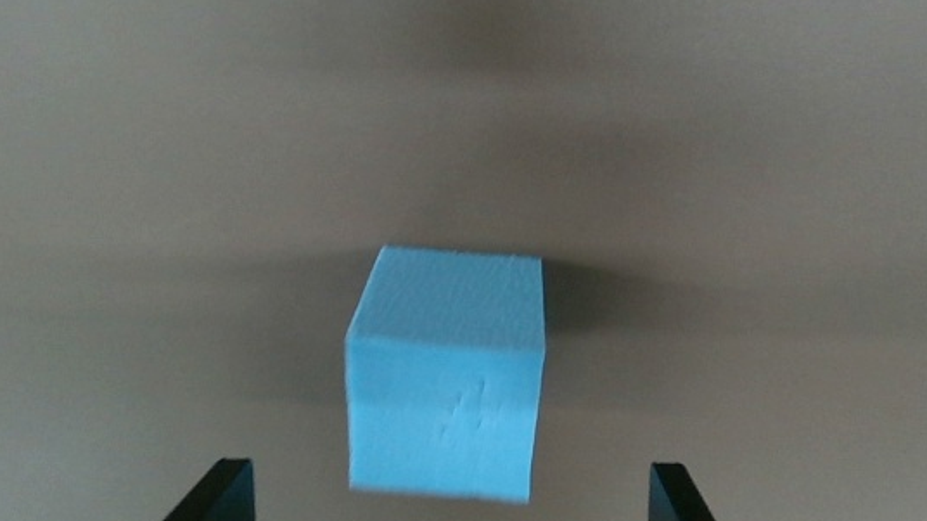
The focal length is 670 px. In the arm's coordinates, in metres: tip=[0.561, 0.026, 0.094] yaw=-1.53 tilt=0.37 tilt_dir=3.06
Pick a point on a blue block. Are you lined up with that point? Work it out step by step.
Blue block: at (447, 331)
Spot straight below the gripper: (463, 400)
Offset right in the picture ≈ -0.005 m
Offset up in the picture ≈ 0.015 m
Picture right, in the arm's axes = (cos(yaw), sin(yaw)) = (cos(-1.53), sin(-1.53)) = (0.041, -0.999)
Picture up, in the arm's axes = (-sin(yaw), cos(yaw)) = (0.999, 0.041)
Move = offset right × picture right + offset up × picture up = -0.005 × (0.041, -0.999) + 0.015 × (0.999, 0.041) = (0.015, 0.006) m
Target = tip + move = (0.561, 0.026) + (0.015, 0.006) = (0.576, 0.032) m
Length of the move = √(0.015² + 0.006²) = 0.016 m
Lined up (within 0.02 m)? 0.016 < 0.02, so yes
